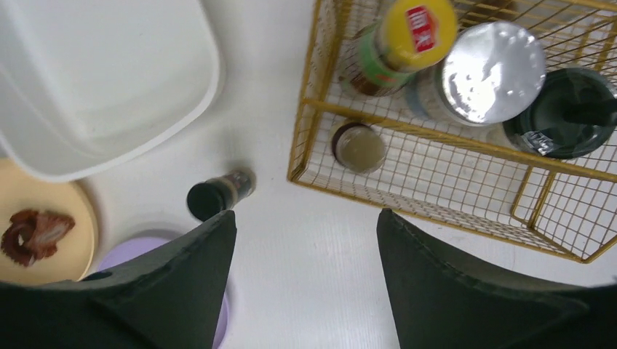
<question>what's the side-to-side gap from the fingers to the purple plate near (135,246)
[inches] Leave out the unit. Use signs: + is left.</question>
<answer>9</answer>
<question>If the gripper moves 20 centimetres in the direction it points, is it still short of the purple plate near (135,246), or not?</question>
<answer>nope</answer>
